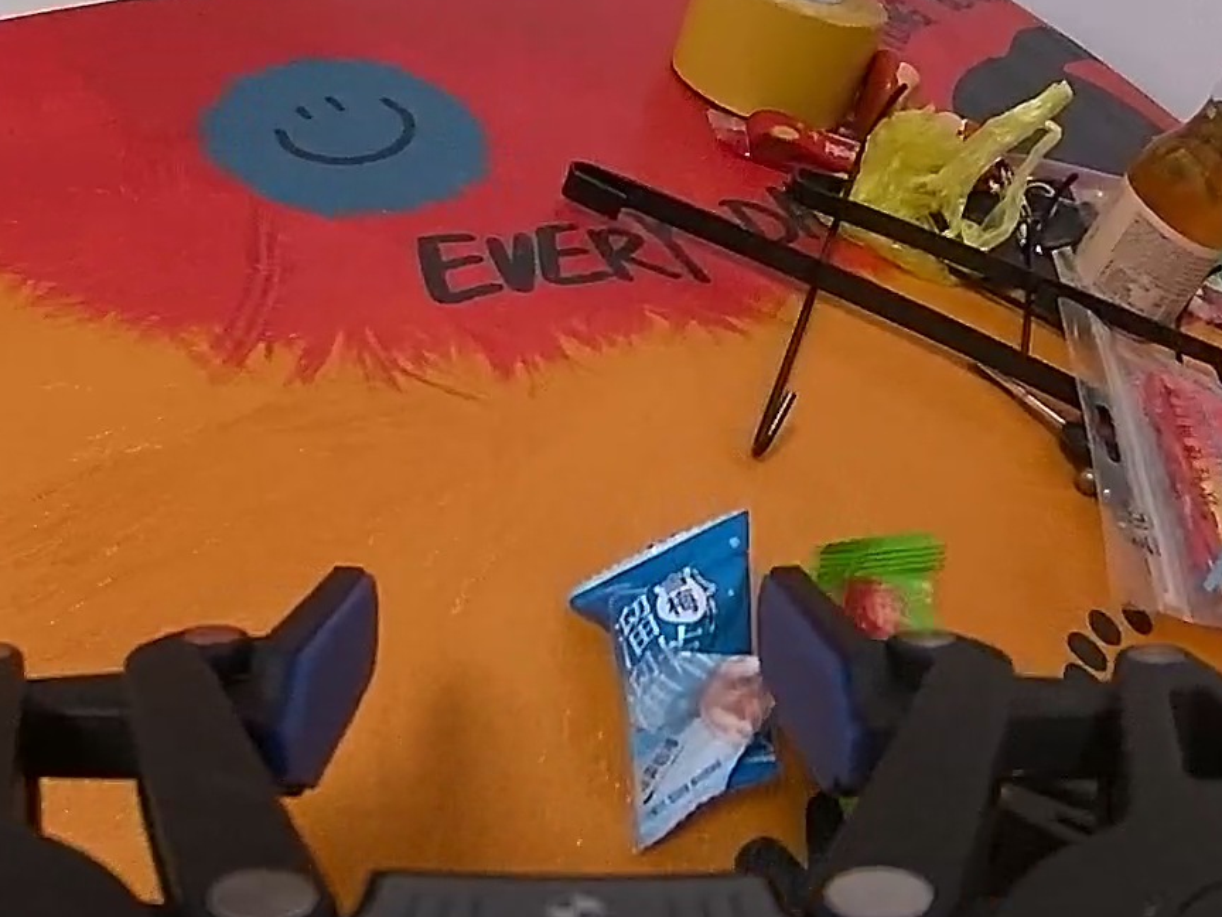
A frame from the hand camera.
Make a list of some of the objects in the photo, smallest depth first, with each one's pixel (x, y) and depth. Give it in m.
blue candy wrapper: [676, 613], 0.200 m
red candy wrapper: [771, 137], 0.388 m

